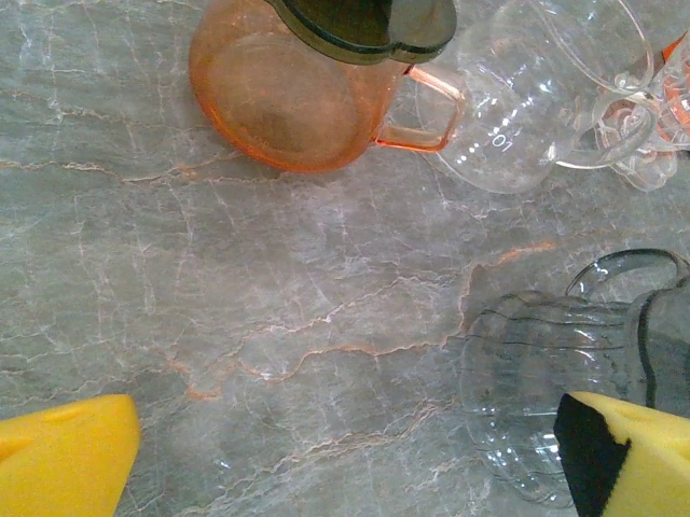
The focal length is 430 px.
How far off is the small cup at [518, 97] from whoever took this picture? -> 23.7 centimeters
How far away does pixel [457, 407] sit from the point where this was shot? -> 22.4 centimeters
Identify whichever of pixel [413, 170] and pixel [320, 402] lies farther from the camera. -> pixel [413, 170]
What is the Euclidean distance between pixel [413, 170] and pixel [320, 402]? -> 14.5 centimeters
